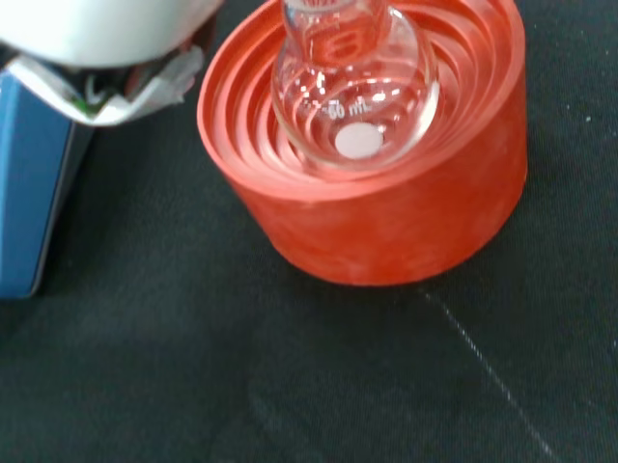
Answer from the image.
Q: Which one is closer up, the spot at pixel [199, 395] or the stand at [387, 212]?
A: the stand at [387, 212]
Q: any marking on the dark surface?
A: Yes, there's a thin, pale line running across it at the lower right.
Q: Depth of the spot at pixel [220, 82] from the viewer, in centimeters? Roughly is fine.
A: about 19 cm
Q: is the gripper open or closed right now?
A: Can't tell from this view, since only part of what looks like the gripper is visible at the top left.
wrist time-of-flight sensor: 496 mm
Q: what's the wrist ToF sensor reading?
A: The wrist time-of-flight sensor reads 496 mm.
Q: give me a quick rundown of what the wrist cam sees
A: A clear glass flask sits in a round red stand with stepped rings, on a dark surface. Part of a white object, likely the gripper, pokes in at the top left, with a blue object at the left edge.
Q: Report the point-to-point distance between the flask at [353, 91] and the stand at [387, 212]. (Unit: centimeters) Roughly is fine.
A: about 3 cm
